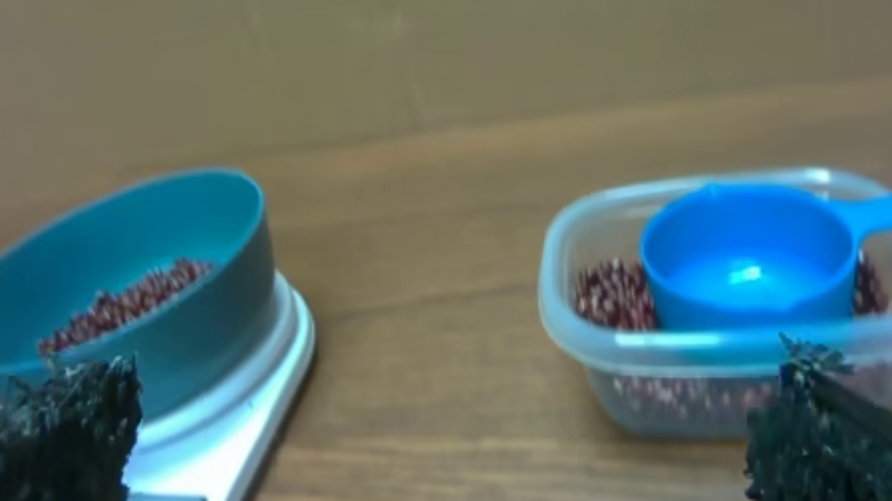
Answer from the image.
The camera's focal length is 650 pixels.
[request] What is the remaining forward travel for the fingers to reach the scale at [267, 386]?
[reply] About 18.7 cm.
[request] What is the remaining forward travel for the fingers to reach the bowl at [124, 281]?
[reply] About 26.7 cm.
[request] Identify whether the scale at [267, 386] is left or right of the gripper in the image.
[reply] That's left.
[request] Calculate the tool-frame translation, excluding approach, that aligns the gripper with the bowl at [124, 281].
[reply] The sideways and vertical offset from the gripper's axis to the bowl at [124, 281] is 21.4 cm to the left and 17.1 cm down.
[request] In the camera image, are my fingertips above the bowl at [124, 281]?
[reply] No.
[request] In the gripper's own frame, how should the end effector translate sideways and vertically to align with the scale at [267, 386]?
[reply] It's 10.1 cm to the left and 18.0 cm down.
